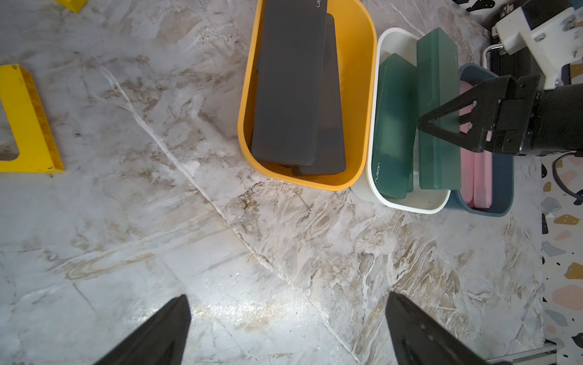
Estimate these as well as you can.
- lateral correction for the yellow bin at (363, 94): right: 10.2 cm
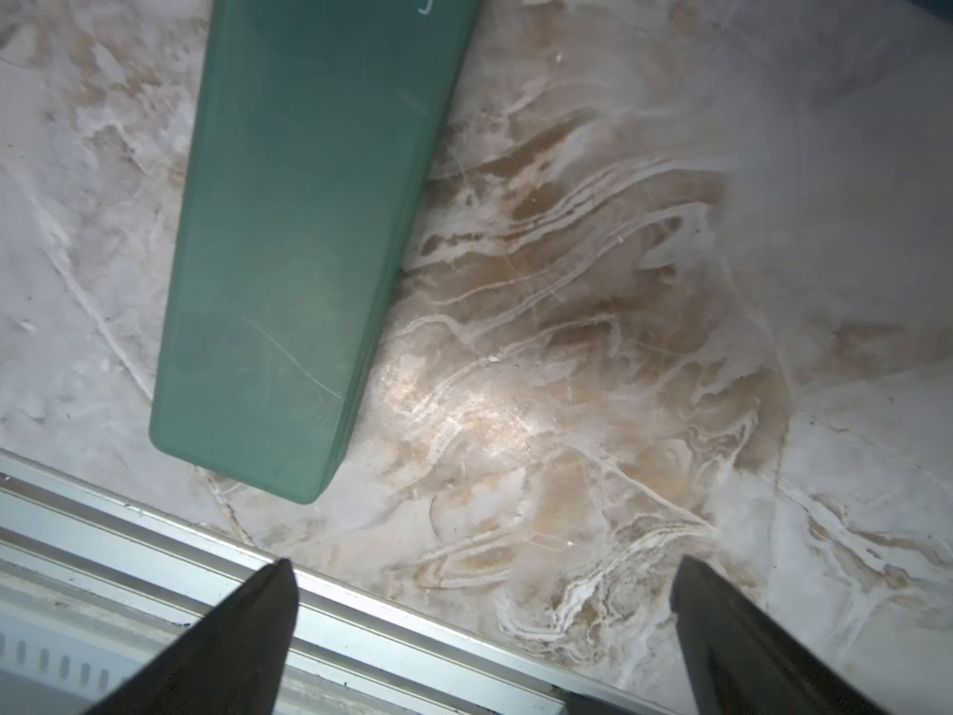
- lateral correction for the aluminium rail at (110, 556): left: 18.9 cm
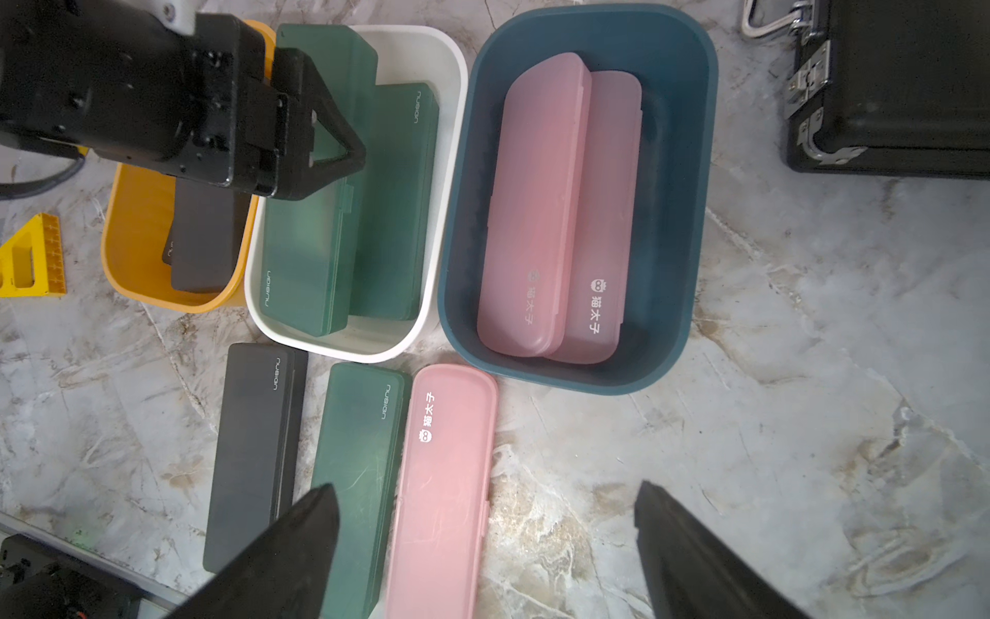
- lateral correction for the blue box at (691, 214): right: 12.6 cm
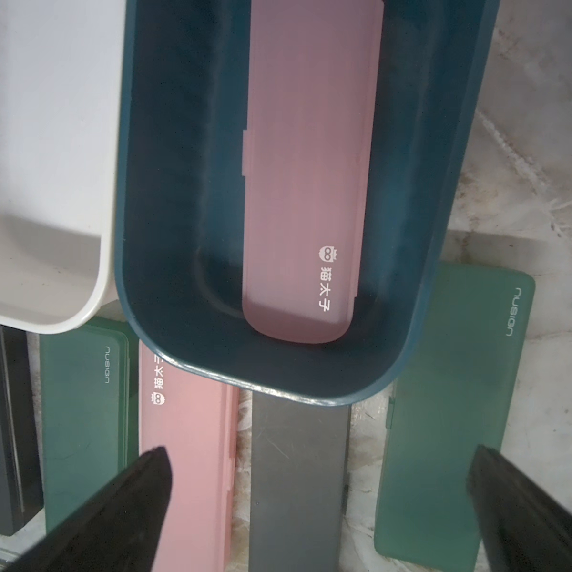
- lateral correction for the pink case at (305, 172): left: 1.1 cm
